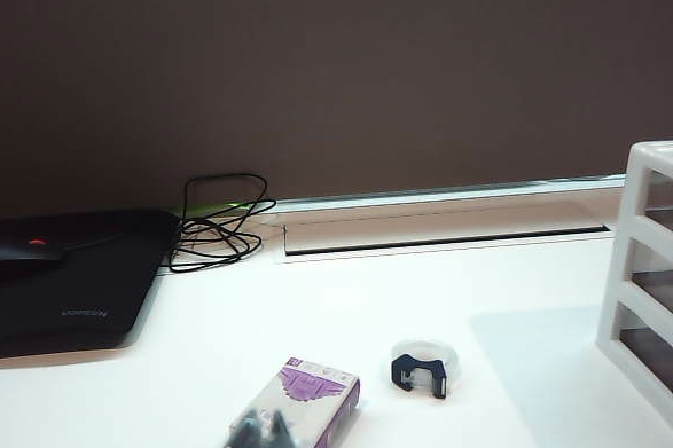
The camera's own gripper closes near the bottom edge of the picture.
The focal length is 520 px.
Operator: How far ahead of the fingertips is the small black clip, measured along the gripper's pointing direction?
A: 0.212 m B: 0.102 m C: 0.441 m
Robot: A
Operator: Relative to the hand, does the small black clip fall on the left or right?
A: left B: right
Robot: B
